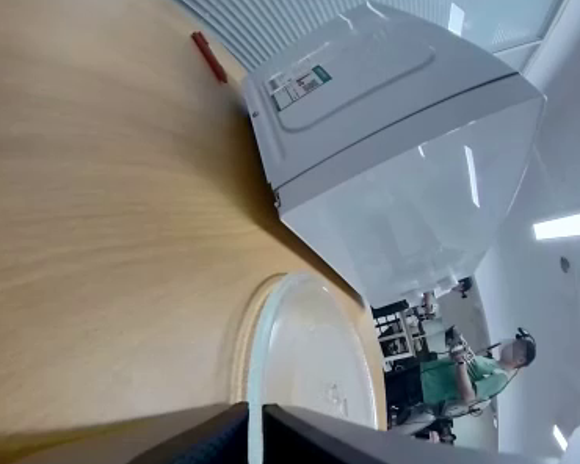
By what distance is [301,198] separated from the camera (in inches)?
7.81

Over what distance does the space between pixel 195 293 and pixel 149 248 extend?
3.2 centimetres

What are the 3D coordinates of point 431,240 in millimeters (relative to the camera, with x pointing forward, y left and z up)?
(303, -188, -4)

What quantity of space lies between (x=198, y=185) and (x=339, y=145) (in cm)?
11.9

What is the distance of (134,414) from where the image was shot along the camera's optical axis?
0.054 metres

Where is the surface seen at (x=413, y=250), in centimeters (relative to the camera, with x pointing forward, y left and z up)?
(31.6, -16.8, -1.9)

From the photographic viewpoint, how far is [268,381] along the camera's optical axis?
4.75 inches

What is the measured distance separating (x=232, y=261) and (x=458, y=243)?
0.336 meters

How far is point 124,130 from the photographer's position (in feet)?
0.397

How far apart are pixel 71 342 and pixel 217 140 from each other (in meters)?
0.212

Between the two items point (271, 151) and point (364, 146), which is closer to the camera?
point (364, 146)

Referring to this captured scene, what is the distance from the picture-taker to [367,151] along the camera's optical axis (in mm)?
187

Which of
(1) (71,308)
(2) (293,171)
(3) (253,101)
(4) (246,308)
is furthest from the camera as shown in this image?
(3) (253,101)

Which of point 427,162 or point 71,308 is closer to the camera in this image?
point 71,308

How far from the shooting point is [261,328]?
0.455ft

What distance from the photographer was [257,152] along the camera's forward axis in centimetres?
31.2

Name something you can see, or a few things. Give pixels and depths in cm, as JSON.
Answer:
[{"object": "plate", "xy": [323, 362], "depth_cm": 18.0}]

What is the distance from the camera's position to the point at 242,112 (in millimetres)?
349
